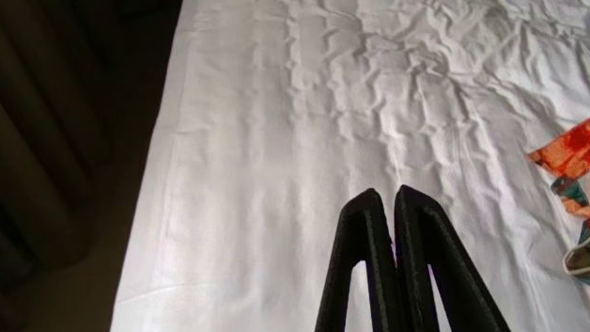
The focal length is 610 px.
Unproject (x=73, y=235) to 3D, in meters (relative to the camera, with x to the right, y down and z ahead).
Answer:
(-0.508, 0.163, 1.411)

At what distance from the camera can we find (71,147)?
1.680 meters

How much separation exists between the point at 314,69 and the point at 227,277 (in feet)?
1.354

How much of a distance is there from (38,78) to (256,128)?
2.673ft

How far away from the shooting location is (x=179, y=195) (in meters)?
0.835

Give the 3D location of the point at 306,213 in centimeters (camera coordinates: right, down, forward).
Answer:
(1.5, 6.1, 77.6)

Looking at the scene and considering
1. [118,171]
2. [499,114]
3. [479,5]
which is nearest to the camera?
[499,114]

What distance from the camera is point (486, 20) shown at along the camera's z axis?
40.10 inches

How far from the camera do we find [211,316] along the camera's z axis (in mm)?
679

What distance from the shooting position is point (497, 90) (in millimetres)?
894

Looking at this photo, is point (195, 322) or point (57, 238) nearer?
point (195, 322)

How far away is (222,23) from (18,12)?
0.502m

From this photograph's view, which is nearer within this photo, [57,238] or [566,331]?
[566,331]

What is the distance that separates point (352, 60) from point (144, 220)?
0.420 m

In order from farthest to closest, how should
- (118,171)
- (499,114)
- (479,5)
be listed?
(118,171)
(479,5)
(499,114)

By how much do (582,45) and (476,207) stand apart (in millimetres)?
371

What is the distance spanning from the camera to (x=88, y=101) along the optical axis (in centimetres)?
185.4

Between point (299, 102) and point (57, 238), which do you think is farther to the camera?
point (57, 238)

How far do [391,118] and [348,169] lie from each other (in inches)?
4.66

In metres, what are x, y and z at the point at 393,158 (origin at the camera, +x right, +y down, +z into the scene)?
(0.134, -0.009, 0.828)

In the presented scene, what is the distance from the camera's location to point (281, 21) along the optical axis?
1.105 metres

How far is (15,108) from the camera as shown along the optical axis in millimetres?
1310

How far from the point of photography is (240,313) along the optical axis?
67.7cm
